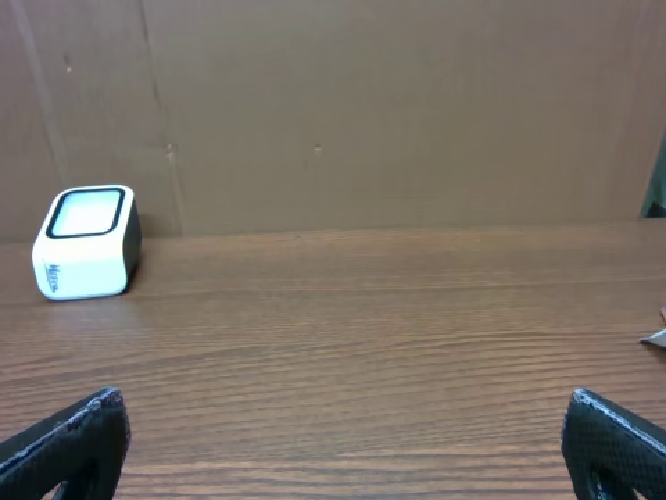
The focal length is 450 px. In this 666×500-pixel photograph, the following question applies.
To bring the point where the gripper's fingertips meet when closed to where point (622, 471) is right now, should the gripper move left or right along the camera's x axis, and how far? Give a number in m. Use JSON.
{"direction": "right", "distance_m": 0.047}

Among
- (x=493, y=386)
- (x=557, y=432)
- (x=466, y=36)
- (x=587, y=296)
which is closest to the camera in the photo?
(x=557, y=432)

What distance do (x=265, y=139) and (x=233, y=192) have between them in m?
0.09

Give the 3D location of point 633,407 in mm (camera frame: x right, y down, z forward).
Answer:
(225, 118, 329)

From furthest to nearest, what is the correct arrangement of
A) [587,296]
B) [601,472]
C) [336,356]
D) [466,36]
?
1. [466,36]
2. [587,296]
3. [336,356]
4. [601,472]

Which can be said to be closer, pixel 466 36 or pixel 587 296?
pixel 587 296

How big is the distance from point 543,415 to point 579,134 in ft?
1.40

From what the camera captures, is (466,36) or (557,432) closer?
(557,432)

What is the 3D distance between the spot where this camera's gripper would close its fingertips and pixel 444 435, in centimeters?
24.9

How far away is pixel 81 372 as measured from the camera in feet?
1.25

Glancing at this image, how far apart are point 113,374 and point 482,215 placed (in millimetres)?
501

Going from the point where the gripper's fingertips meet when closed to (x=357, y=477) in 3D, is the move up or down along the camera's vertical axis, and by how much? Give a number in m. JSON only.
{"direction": "down", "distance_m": 0.110}

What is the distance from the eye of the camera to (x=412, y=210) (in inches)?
24.96

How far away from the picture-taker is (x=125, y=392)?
35.9 centimetres

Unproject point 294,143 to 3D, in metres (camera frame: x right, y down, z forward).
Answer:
(-0.049, -0.139, 0.589)

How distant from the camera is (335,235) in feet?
2.05

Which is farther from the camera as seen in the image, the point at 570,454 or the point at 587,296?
the point at 587,296

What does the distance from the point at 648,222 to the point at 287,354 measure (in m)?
0.57

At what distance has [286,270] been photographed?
539 millimetres

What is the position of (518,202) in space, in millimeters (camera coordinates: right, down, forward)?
(264, -68, 634)

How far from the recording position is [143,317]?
0.46 metres

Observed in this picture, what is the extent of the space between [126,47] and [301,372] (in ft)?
1.42

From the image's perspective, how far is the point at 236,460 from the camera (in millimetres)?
299

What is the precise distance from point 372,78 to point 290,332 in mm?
331

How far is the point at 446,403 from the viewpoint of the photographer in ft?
1.11

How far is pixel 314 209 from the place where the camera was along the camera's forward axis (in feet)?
2.06

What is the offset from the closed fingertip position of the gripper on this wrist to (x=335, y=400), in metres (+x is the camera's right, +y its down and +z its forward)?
(0.000, 0.081, 0.251)
